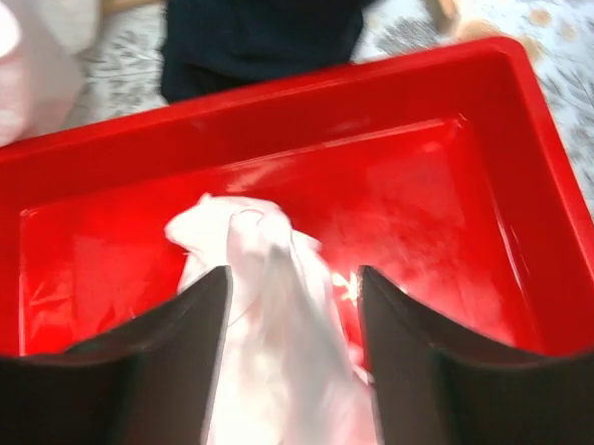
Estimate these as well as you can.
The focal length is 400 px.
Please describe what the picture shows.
Two dark gripper fingers are positioned over a crumpled white item in a shiny red tray, with a black item and a white object behind the tray.
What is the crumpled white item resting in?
A red tray
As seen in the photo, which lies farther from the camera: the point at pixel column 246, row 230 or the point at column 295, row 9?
the point at pixel column 246, row 230
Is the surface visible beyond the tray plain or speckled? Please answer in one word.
Speckled
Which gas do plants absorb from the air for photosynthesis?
Carbon dioxide
